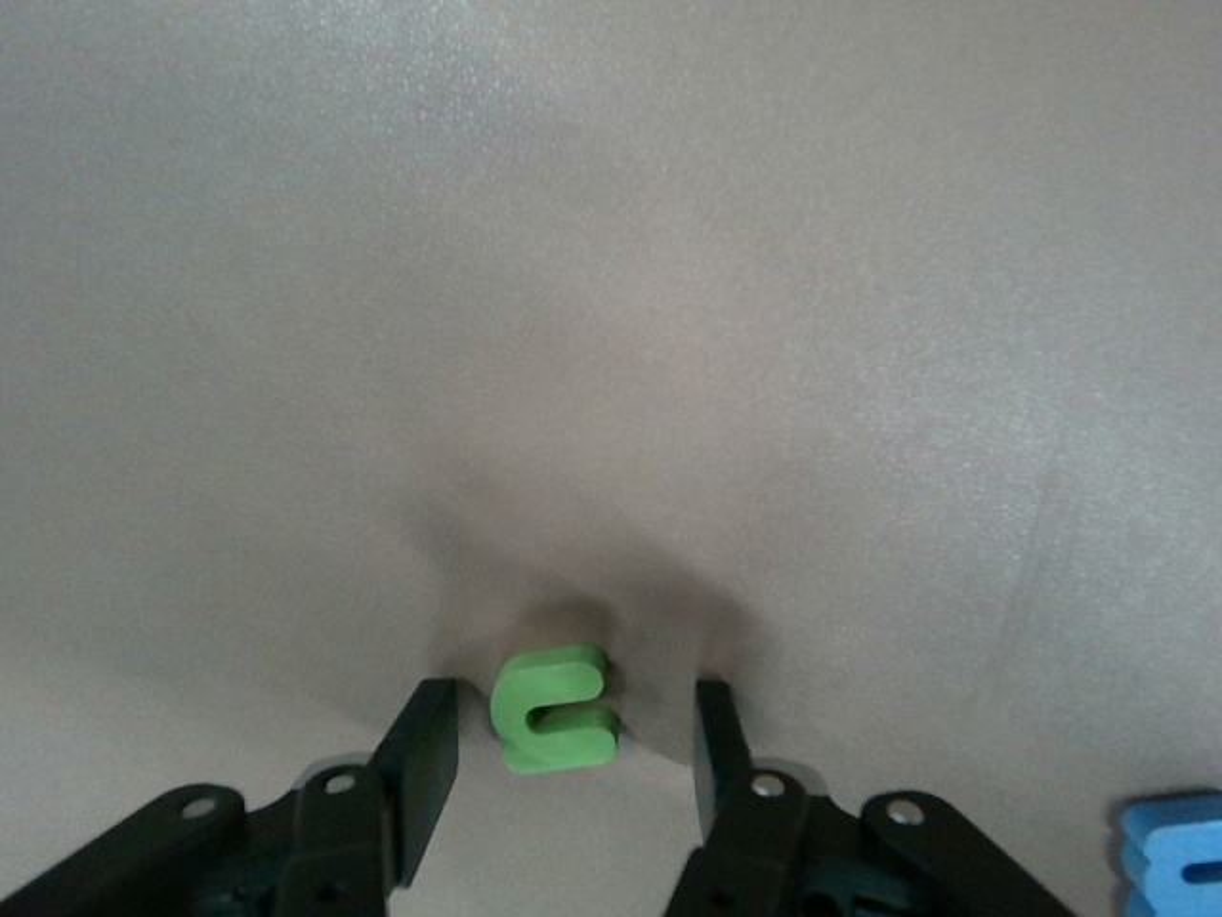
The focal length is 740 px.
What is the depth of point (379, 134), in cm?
13.3
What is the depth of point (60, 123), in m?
0.135
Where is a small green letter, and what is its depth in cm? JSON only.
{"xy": [545, 736], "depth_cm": 14.9}
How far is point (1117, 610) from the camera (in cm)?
14.5
